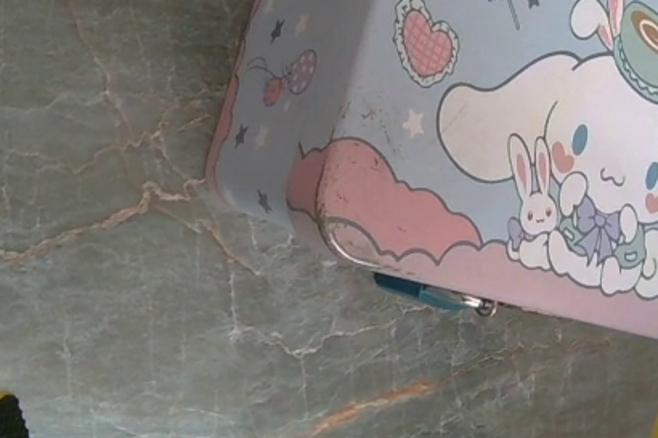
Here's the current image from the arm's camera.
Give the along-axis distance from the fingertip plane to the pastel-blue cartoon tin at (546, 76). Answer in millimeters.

84 millimeters

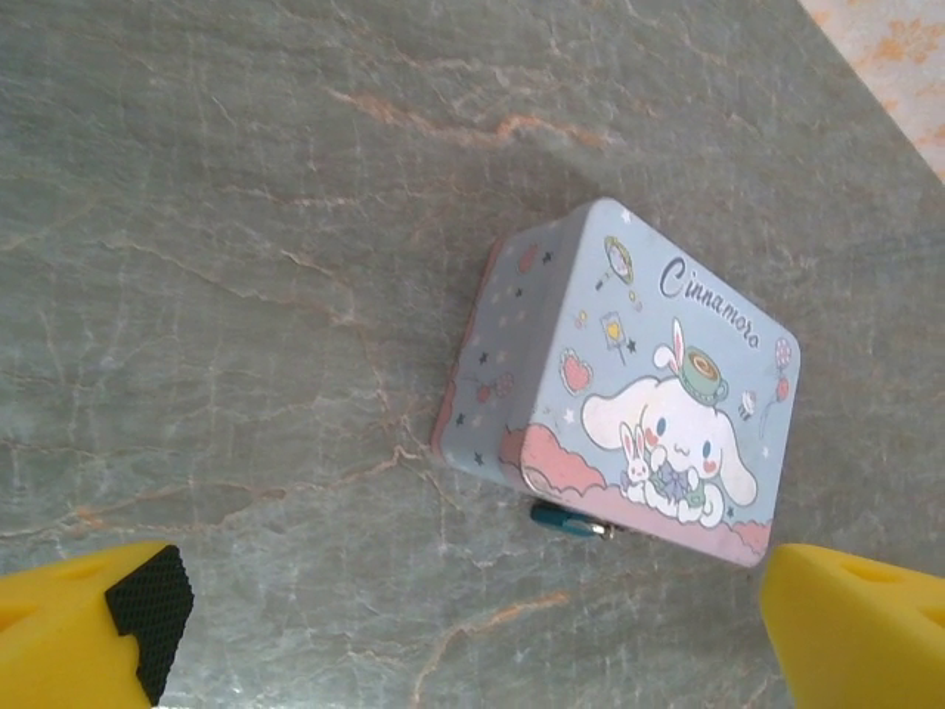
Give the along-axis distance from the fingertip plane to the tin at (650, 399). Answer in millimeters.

154 millimeters

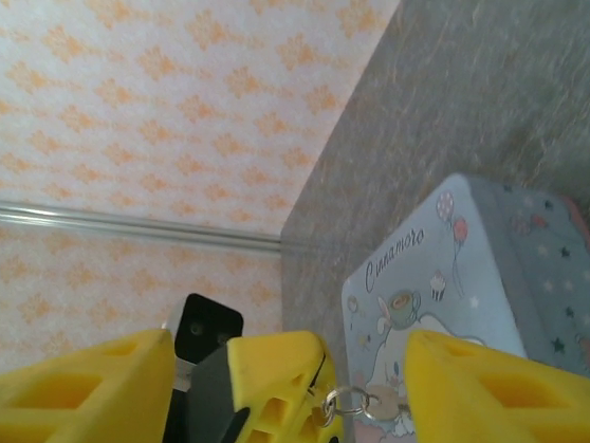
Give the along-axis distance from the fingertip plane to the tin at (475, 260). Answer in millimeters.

96 millimeters

